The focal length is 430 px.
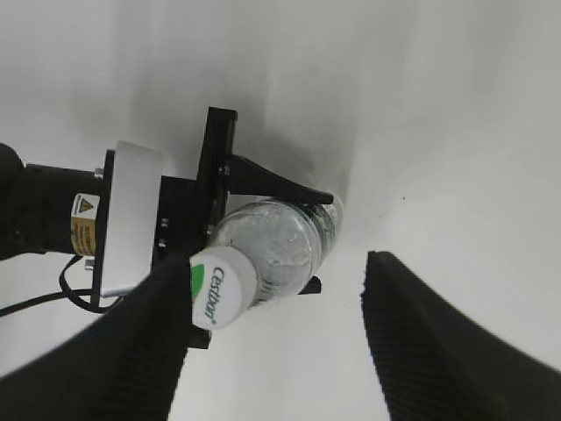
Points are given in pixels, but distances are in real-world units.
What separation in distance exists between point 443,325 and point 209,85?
1.004 feet

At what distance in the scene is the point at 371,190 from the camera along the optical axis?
326 millimetres

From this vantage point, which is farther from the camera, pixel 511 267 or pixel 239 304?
pixel 511 267

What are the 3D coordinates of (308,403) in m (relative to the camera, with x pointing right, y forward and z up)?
(0.022, 0.369, -0.178)

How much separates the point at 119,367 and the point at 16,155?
0.261m

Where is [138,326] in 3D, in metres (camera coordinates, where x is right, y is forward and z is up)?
(-0.027, 0.082, -0.025)

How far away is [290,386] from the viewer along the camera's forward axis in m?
0.372

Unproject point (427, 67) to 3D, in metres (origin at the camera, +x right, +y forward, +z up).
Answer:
(0.101, 0.302, 0.089)

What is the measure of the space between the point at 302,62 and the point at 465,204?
15.8 cm

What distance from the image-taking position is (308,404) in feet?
1.212

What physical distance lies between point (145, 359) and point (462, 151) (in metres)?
0.274

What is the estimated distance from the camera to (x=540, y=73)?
0.283 meters

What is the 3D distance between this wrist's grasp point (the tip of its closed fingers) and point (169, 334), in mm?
34

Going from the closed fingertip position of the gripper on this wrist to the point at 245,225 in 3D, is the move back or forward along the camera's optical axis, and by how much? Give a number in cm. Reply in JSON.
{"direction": "forward", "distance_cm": 11.2}

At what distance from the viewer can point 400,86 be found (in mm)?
309

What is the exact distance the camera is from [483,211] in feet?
1.001

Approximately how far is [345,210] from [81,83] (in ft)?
0.848

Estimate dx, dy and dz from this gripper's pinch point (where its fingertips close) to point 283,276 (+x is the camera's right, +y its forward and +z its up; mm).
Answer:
(2, 108, -18)

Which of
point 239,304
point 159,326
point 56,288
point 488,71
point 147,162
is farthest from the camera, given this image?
point 56,288

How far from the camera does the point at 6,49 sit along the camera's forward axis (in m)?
0.403

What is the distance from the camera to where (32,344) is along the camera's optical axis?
454 millimetres

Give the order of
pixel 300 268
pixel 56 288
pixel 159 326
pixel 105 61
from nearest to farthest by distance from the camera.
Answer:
1. pixel 159 326
2. pixel 300 268
3. pixel 105 61
4. pixel 56 288

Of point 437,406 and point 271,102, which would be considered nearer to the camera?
point 437,406

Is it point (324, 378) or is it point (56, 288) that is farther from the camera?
point (56, 288)

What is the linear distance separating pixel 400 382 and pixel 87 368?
0.205ft

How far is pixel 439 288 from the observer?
322mm

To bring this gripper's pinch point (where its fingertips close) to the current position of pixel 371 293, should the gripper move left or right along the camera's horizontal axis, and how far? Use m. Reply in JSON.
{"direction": "right", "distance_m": 0.024}
